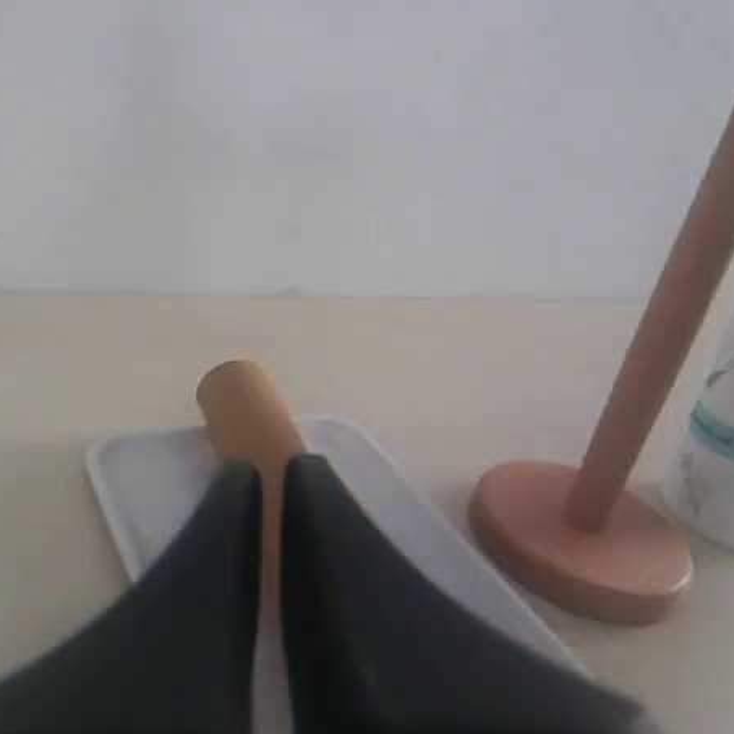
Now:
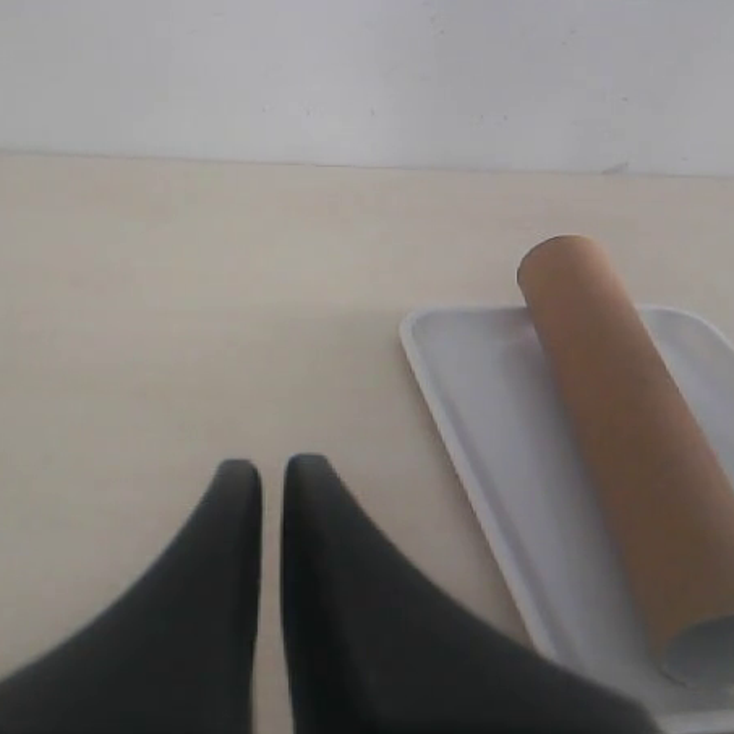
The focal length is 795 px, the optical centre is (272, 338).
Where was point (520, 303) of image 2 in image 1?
[201, 422]
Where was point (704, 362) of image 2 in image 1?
[357, 464]
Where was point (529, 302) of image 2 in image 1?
[207, 420]
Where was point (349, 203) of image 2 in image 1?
[38, 329]
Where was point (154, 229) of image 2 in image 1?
out of view
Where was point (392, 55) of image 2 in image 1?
[76, 189]
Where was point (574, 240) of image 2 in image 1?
[243, 364]
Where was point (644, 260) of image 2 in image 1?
[310, 373]
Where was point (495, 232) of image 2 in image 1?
[181, 353]
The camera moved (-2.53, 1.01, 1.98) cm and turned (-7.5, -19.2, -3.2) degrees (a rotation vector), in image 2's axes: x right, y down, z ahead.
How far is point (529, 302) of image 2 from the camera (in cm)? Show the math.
In image 1: (207, 420)
Lens distortion: small
Without the rotation = (207, 420) rotated by (7.5, 19.2, 3.2) degrees = (476, 319)
Shift in x = 476 − 529 = -53 px
Pixels from centre = 476 − 272 = 204 px
Depth = (focal length × move right − pixels from centre × move ahead) / shift = (795 × (-2.53) − 204 × 1.98) / (-53) = (-2011.35 − 403.92) / (-53) = -2415.27 / (-53) = 45.6 cm
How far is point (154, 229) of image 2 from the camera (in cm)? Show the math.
In image 1: out of view, so can't triangulate
Depth ≈ 56.4 cm
